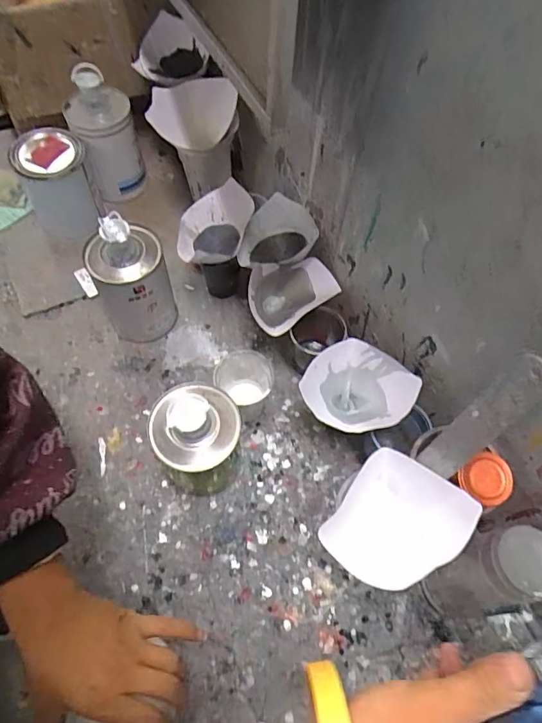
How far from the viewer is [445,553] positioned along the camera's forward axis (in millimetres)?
395

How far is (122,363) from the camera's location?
2.250 ft

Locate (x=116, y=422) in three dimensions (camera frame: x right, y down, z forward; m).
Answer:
(-0.212, 0.083, 0.647)

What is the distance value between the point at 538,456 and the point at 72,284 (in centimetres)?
65.8

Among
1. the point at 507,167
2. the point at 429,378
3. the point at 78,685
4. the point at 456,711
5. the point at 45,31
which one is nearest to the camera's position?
the point at 456,711

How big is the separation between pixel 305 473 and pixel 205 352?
0.23 metres

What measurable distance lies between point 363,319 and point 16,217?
0.59 meters

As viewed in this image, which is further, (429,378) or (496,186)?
(429,378)

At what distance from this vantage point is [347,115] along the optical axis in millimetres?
488

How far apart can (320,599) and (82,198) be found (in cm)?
67.1

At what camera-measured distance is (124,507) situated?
0.60 metres

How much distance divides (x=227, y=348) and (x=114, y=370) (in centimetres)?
16.6

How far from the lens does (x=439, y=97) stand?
362 mm

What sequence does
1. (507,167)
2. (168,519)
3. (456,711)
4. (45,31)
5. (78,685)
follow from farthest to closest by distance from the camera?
(45,31) > (168,519) > (78,685) > (507,167) > (456,711)

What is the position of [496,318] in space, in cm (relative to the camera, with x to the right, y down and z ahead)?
(19.3, -3.7, 40.5)

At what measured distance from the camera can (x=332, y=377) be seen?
1.899 ft

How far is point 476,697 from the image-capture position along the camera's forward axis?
23.9 cm

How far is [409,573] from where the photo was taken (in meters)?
0.39

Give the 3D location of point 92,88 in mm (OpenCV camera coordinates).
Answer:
(-257, -395, 681)

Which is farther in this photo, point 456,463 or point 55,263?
point 55,263

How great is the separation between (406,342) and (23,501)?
41.9 centimetres

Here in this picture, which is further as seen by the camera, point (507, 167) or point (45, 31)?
point (45, 31)

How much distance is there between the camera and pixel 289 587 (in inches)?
21.77
